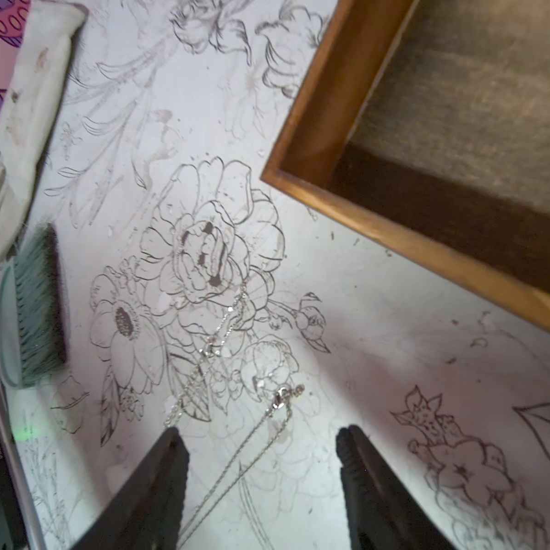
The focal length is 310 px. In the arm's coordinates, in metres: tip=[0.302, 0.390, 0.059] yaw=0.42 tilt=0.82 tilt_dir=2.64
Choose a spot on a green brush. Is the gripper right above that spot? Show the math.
Green brush: pixel (37, 304)
Spot straight below the gripper: (319, 412)
Gap right in the picture ≈ -0.254 m
Gap up in the picture ≈ 0.050 m
Picture right, in the arm's axes = (cos(yaw), sin(yaw)) = (cos(0.42), sin(0.42)) = (0.913, 0.408)
Picture up, in the arm's axes = (-sin(yaw), cos(yaw)) = (-0.408, 0.913)
Move = gap right × picture right + gap up × picture up = -0.254 × (0.913, 0.408) + 0.050 × (-0.408, 0.913) = (-0.252, -0.058) m
Goal = tip + move = (0.302, 0.390) + (-0.252, -0.058) = (0.050, 0.332) m
Length of the move = √((-0.252)² + (-0.058)²) = 0.259 m
Lined up (within 0.02 m)? 0.259 ≥ 0.02, so no
